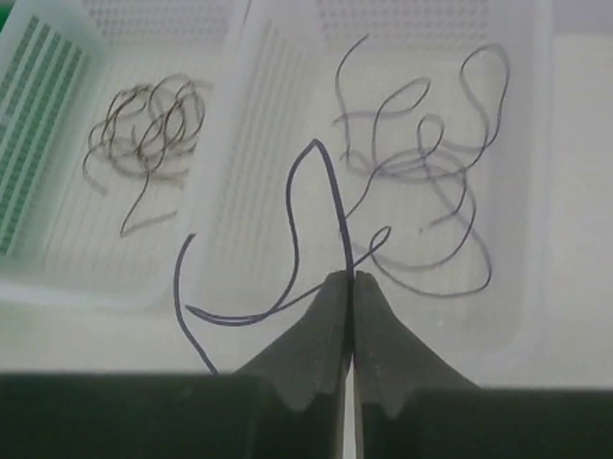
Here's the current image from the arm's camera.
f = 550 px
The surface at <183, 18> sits 0.603 m from the camera.
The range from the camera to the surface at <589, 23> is 0.510 m.
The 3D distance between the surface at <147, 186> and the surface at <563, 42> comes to 0.453 m.
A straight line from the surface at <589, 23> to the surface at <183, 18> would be 0.422 m long.
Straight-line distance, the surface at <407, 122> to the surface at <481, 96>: 0.076 m.
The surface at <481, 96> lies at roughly 0.520 m from the camera.
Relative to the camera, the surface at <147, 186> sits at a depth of 0.588 m.
